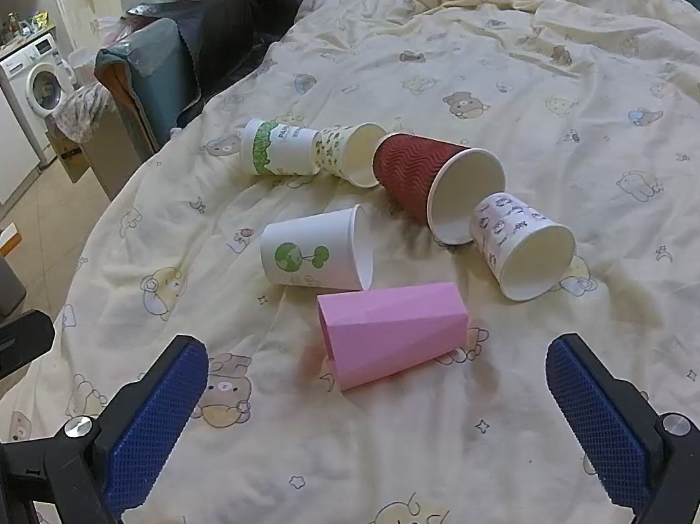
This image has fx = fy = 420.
For the paper cup at (526, 248), the width is 2.3 inches.
Of the paper cup at (526, 248) and the washing machine, the one sitting further away is the washing machine.
